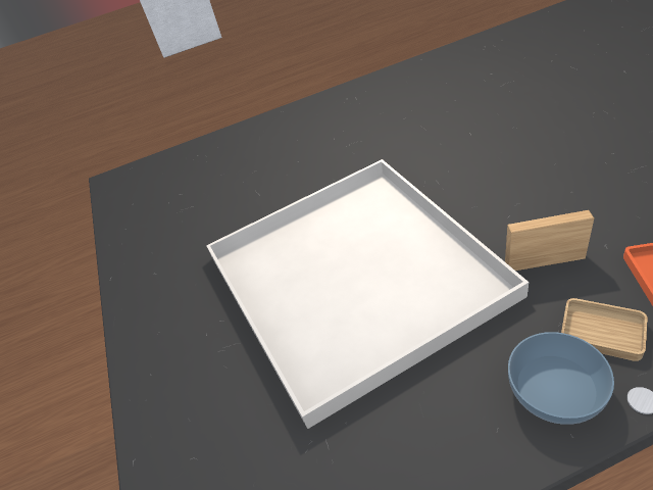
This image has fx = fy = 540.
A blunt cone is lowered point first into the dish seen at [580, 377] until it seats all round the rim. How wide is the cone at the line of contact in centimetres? 8.3 centimeters.
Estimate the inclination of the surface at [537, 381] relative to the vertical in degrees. 90°.
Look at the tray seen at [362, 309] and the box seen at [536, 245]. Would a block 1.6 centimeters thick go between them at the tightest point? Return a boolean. False
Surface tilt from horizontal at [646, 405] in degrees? 0°.
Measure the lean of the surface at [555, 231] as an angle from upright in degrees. 0°.
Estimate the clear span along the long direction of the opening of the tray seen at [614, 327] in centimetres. 6.7 centimeters.
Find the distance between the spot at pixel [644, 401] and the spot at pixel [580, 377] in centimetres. 5.3 centimeters.
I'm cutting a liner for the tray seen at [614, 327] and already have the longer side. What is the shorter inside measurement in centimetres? 4.7 centimeters.
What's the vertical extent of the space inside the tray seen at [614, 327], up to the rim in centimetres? 0.9 centimeters.
